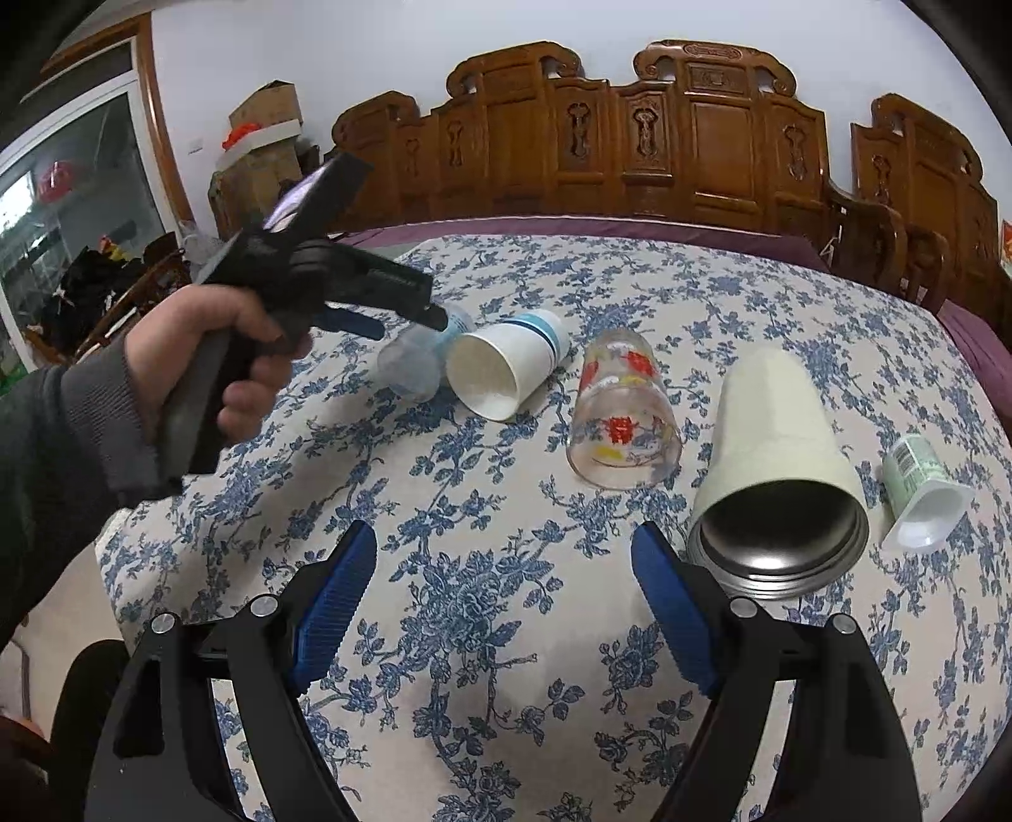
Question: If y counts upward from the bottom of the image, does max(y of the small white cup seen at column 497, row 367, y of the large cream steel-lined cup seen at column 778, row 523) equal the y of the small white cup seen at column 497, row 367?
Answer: yes

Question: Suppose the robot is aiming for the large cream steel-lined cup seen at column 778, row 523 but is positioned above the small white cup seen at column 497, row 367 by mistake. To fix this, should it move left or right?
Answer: right

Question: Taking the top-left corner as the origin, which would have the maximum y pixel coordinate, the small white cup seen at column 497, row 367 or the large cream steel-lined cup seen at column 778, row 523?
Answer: the large cream steel-lined cup

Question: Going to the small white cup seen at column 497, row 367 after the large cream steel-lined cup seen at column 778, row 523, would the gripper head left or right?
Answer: left

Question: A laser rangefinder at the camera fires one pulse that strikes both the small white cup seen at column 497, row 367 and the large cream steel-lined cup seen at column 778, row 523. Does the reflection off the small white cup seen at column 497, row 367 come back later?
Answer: yes

